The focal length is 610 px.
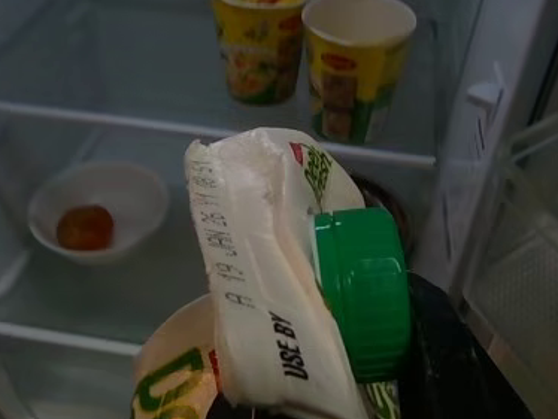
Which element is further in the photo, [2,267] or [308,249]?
[2,267]

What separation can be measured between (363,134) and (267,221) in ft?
1.383

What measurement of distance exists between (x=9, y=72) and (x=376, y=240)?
2.094ft

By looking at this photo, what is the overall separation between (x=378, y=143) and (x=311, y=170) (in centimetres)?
41.5

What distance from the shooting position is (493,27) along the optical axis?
37.1 centimetres

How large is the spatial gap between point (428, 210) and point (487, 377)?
461 millimetres

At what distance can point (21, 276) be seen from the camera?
694mm

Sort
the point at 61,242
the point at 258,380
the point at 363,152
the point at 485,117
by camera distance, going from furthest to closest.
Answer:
1. the point at 61,242
2. the point at 363,152
3. the point at 485,117
4. the point at 258,380

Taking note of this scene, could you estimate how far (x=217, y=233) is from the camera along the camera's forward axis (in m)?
0.082

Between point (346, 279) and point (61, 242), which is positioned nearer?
point (346, 279)

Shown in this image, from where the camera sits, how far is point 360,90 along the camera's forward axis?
1.516 ft

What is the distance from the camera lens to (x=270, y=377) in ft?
0.220

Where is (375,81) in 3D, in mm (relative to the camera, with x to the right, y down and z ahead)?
(74, -99, 458)

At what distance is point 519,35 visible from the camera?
0.312 m

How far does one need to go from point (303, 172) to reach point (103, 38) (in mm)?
728

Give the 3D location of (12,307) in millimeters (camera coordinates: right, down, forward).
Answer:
(-294, 108, 677)

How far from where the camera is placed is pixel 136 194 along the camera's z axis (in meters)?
0.709

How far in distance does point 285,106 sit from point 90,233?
273mm

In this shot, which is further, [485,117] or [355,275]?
[485,117]

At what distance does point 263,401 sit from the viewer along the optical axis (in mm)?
66

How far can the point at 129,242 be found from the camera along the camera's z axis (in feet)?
2.127

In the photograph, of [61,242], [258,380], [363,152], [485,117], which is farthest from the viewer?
[61,242]

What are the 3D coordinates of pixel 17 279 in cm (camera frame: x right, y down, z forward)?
(-29.5, 7.8, 68.9)
